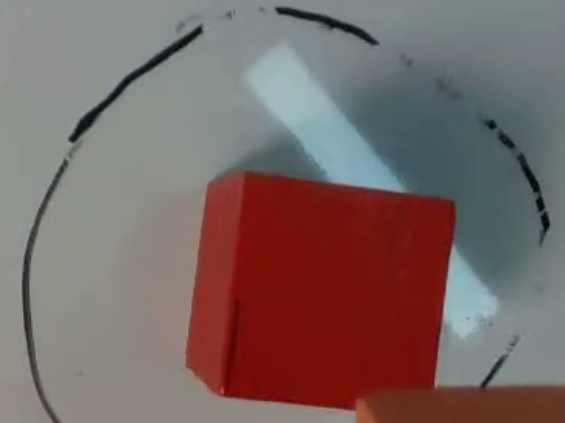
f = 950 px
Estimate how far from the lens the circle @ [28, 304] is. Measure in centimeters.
The camera is 24.7 centimeters from the circle @ [28, 304].
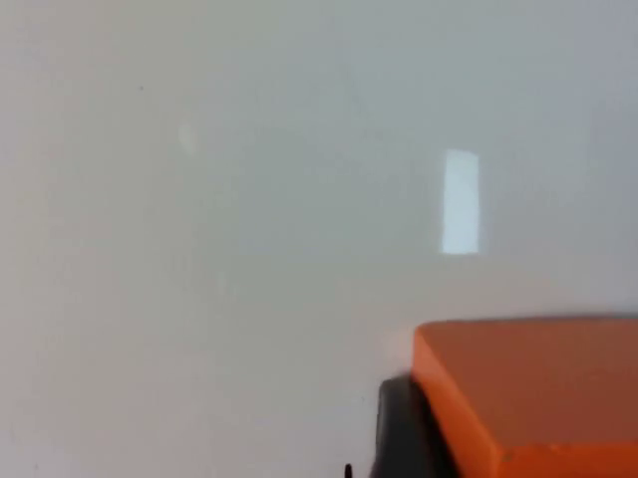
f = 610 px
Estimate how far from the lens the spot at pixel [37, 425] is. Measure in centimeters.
The camera is 12.0 centimeters from the spot at pixel [37, 425].
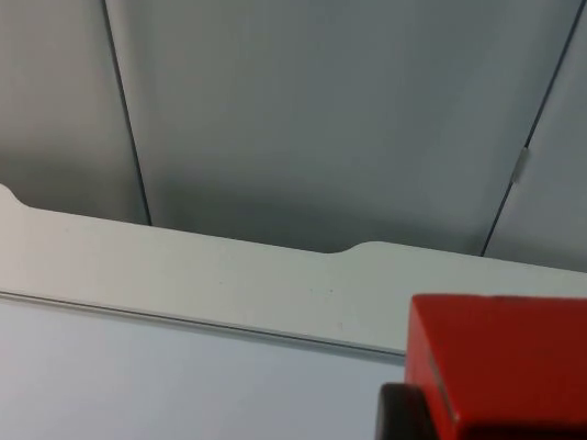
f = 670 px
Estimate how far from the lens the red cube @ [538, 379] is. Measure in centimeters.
The camera is 9.3 centimeters from the red cube @ [538, 379].
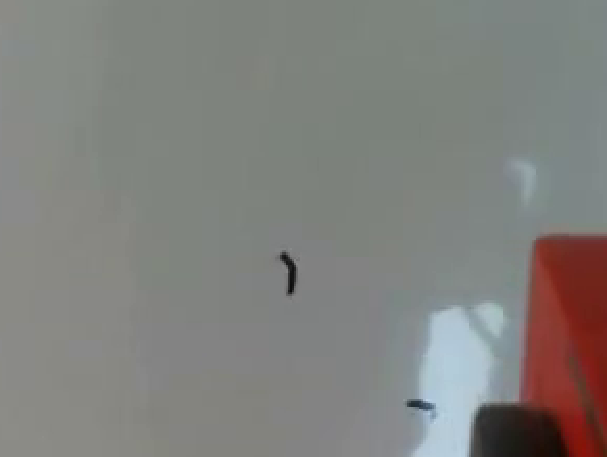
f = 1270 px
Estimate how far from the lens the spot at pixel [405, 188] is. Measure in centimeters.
The camera is 26.8 centimeters from the spot at pixel [405, 188].
